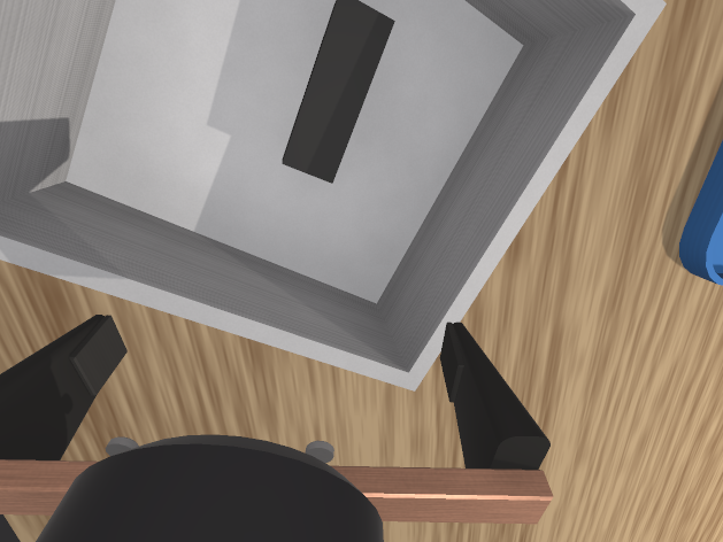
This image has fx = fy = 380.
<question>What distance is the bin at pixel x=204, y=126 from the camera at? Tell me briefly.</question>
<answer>157 mm or so.</answer>
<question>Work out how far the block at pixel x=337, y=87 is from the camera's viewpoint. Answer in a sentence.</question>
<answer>The camera is 142 mm from the block at pixel x=337, y=87.</answer>
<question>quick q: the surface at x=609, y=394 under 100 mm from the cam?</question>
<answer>No.</answer>
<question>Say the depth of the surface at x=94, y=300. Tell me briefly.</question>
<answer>Close to 180 mm.</answer>
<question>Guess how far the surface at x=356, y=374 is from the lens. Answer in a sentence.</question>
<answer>The depth is 224 mm.</answer>
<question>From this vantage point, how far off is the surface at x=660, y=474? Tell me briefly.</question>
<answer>323 mm, roughly.</answer>
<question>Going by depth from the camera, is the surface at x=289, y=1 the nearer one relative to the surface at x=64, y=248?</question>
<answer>No.</answer>
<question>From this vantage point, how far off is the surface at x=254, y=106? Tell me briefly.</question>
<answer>Somewhere near 158 mm.</answer>
